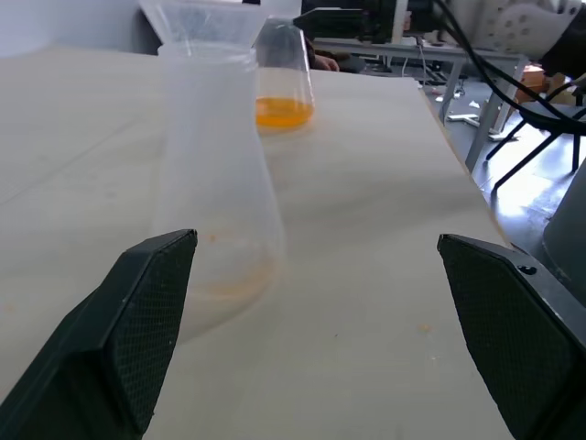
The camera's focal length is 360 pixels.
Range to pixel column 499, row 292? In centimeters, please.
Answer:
7.6
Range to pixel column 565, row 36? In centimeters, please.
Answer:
32.0
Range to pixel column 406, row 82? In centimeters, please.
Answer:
71.4
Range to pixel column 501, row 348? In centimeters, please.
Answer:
7.4
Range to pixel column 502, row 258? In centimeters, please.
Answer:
7.7
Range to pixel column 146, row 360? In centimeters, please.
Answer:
6.8
